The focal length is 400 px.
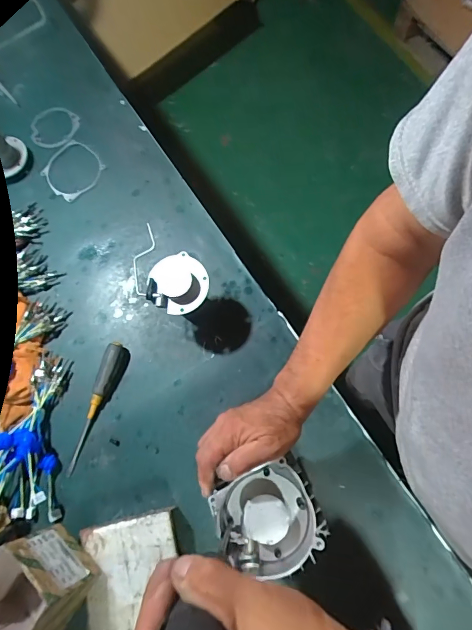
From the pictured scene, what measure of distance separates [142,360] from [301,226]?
992 mm

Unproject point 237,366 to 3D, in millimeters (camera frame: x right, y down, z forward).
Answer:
(2, 89, 693)

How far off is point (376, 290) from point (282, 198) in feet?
4.098

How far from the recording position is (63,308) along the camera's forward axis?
0.747 m

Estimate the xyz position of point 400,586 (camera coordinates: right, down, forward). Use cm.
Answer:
(24.8, 40.9, 59.8)

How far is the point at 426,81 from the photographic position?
1.846 meters

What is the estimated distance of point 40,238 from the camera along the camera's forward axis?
2.575 feet

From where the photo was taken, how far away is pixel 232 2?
5.448 ft

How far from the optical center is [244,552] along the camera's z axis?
46.8cm

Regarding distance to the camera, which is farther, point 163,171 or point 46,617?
point 163,171

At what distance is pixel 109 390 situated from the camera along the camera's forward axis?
692 millimetres

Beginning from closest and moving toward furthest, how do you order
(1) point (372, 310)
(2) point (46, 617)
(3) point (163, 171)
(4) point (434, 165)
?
(4) point (434, 165) < (1) point (372, 310) < (2) point (46, 617) < (3) point (163, 171)

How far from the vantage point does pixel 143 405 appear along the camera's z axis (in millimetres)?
691

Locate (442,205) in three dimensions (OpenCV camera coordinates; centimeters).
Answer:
(14.3, -7.6, 27.5)

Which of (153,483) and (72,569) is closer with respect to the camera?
(72,569)

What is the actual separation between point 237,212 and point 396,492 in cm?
120.6

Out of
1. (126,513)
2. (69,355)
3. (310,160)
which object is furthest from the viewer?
(310,160)

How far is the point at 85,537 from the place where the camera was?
589mm

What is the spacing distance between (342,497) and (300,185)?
47.98 inches

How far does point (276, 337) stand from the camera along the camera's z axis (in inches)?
27.37

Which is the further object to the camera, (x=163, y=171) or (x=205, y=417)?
(x=163, y=171)

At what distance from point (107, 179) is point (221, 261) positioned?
299 millimetres

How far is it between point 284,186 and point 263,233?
8.66 inches
